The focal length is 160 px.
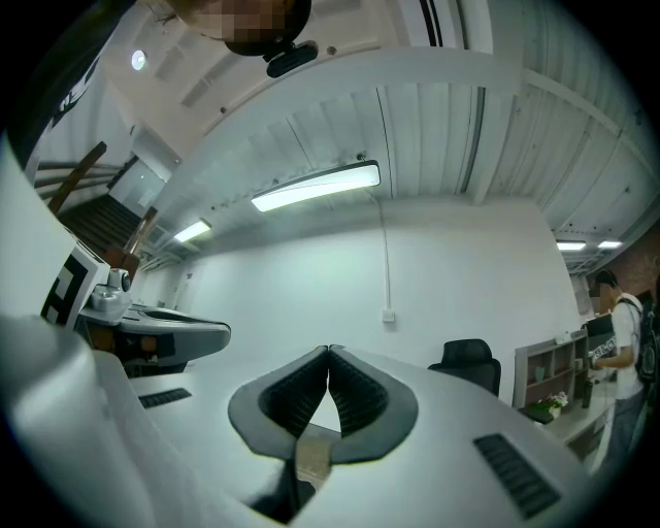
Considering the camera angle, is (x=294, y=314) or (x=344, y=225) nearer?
(x=294, y=314)

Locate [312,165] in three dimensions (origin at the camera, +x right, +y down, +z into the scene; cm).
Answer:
(-16.0, -100.3, 146.3)

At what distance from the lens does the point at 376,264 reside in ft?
4.51

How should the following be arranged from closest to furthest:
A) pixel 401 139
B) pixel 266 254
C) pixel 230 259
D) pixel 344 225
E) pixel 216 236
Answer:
pixel 401 139
pixel 344 225
pixel 266 254
pixel 230 259
pixel 216 236

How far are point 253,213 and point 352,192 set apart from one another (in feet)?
5.13

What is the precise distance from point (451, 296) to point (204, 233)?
428.0 centimetres

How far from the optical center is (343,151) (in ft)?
4.24

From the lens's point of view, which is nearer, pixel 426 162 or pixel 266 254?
pixel 426 162

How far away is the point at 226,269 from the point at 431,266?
279.5cm

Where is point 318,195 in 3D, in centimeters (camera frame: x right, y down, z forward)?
(-9.4, -61.4, 136.9)

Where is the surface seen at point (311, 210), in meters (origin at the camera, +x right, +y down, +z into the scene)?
(-0.229, -0.712, 2.104)

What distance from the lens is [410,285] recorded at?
3.833 feet

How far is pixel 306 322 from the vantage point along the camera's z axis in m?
1.35

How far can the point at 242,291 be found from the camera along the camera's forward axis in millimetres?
1881

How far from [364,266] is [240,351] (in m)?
1.60

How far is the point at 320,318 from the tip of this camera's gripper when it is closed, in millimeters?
1293

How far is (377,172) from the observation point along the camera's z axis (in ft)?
3.53

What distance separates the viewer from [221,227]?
266.3 cm

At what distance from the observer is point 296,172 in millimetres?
1558

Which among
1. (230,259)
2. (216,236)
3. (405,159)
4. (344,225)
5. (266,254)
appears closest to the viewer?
(405,159)

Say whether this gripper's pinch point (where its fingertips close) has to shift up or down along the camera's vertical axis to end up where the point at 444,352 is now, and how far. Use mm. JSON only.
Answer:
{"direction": "down", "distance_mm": 521}

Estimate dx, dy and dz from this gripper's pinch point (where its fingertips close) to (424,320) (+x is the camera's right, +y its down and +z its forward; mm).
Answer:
(714, 378, 892)

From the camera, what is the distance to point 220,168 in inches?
59.71

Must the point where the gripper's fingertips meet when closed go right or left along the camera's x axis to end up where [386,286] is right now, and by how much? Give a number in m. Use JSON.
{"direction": "right", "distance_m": 0.491}

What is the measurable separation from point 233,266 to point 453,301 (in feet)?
9.09

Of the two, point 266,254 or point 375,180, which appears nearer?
point 375,180

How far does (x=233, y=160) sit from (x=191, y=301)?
260.2 cm
